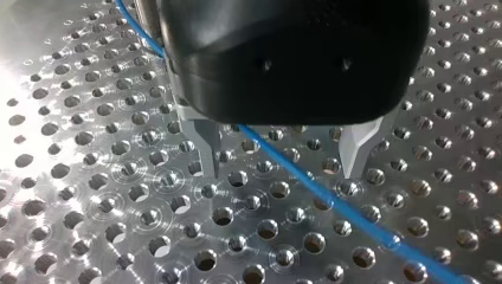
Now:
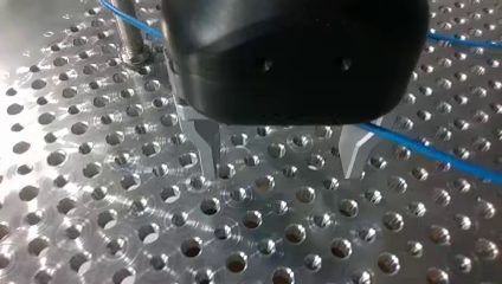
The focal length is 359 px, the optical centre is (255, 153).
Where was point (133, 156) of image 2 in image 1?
[159, 134]
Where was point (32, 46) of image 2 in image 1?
[52, 35]
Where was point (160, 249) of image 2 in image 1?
[192, 219]
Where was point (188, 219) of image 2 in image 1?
[217, 191]
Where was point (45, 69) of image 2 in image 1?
[67, 55]
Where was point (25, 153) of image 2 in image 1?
[54, 134]
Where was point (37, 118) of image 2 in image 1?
[62, 102]
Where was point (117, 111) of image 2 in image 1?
[141, 93]
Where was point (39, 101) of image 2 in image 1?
[63, 85]
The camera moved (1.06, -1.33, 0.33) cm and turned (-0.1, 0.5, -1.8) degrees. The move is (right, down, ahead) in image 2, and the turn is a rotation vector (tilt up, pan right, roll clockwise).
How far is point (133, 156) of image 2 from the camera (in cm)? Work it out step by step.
In image 1: (159, 134)
Lens distortion: small
Corrected for the turn = (159, 134) rotated by (0.1, -0.5, 1.8) degrees = (156, 130)
Shift in y = 130 - 156 = -26 px
Pixels from centre = 130 - 153 = -23 px
Depth = (focal length * move down - pixels from centre * move ahead) / shift = (359 * (-1.33) - (-23) * 0.33) / (-26) = (-477.47 - (-7.59)) / (-26) = -469.88 / (-26) = 18.1 cm
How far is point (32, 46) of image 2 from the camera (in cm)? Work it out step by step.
In image 1: (52, 35)
Lens distortion: small
Corrected for the turn = (52, 35) rotated by (0.1, -0.5, 1.8) degrees = (52, 27)
Shift in x = 52 - 32 = 20 px
Pixels from centre = 52 - 255 = -203 px
Depth = (focal length * move right - pixels from centre * move ahead) / shift = (359 * 1.06 - (-203) * 0.33) / 20 = (380.54 - (-66.99)) / 20 = 447.53 / 20 = 22.4 cm
